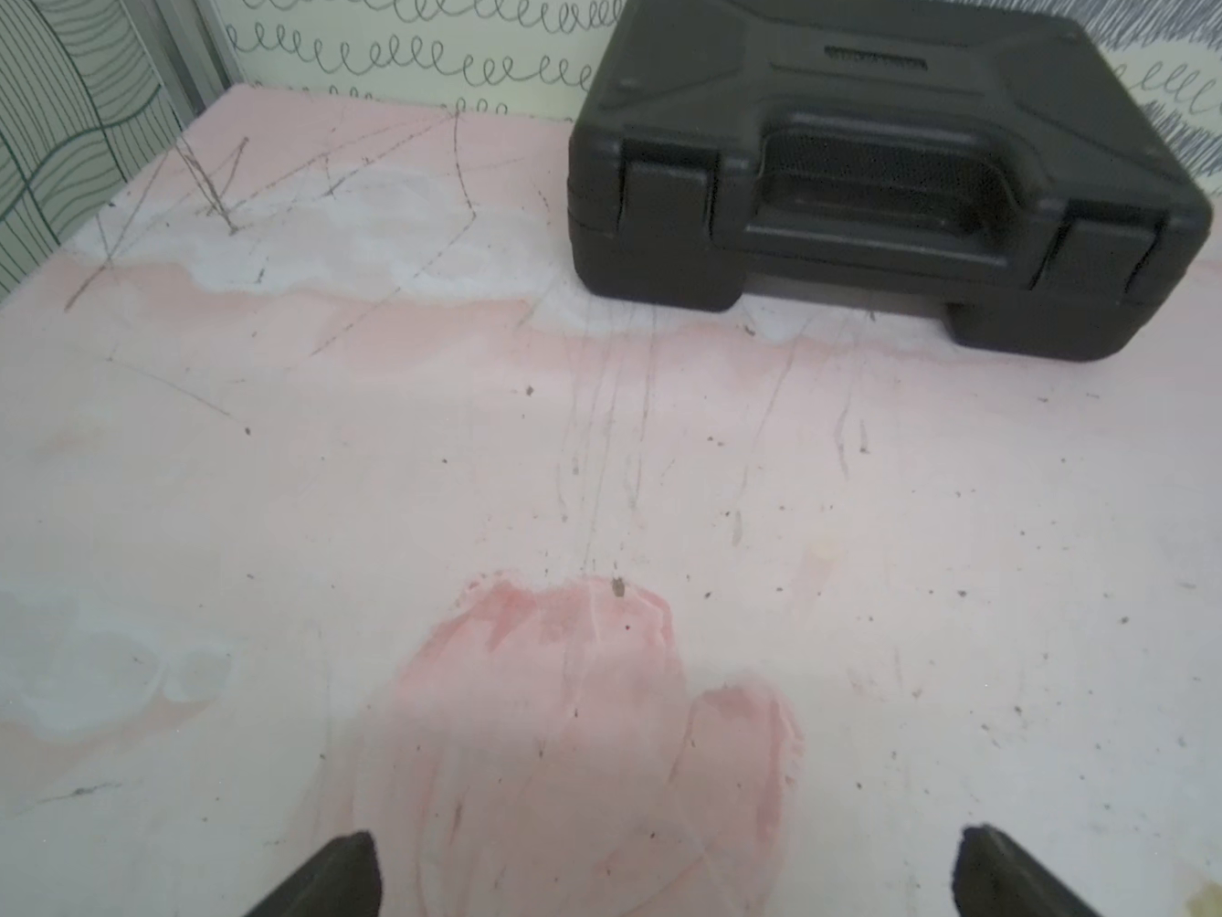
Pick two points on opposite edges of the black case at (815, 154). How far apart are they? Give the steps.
Real span ≈ 22.2 cm
Opposite edges: (576, 122), (1210, 208)
Span in pixels = sqrt((1210 - 576)^2 + (208 - 122)^2) = 640 px
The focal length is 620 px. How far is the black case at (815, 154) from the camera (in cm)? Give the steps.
Depth = focal length * real span / span in pixels = 620 * 22.2 / 640 = 21.5 cm
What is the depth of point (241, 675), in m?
0.166
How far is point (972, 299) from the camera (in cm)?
23.7
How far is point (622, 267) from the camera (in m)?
0.246
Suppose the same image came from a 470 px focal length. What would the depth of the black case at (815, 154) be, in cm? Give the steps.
Depth = focal length * real span / span in pixels = 470 * 22.2 / 640 = 16.3 cm
